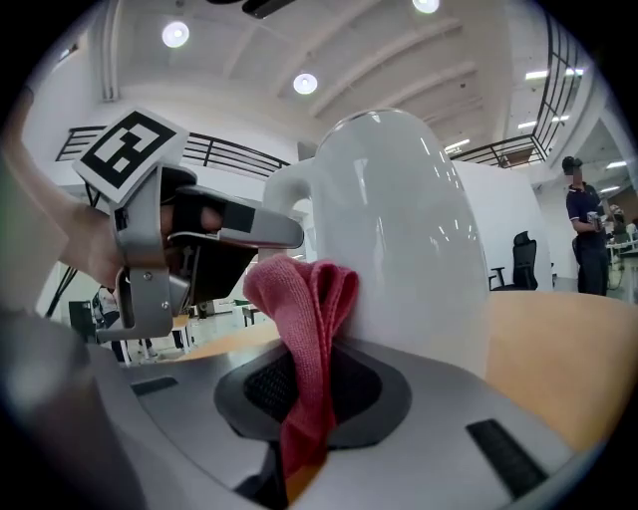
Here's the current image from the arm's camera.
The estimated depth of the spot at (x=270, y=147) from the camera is 3140 millimeters.
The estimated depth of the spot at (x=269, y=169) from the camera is 2958 millimeters.
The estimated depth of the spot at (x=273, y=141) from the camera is 3200 millimeters.
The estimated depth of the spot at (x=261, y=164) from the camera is 2840 millimeters.
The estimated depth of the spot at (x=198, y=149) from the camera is 1938 millimeters.
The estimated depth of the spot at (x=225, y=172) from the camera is 2133 millimeters.
